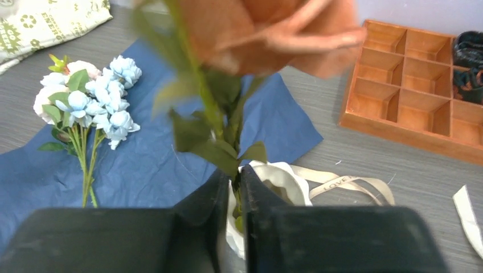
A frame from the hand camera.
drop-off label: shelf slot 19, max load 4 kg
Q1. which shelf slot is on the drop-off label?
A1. Slot 19

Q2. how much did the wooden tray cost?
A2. Can't tell its price from the photo.

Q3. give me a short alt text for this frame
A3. A gripper's view of artificial-looking flowers and a white vase on a table with a blue cloth.

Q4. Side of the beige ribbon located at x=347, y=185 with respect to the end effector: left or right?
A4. Right, judging by the image.

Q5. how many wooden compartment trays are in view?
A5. There is one, at the right.

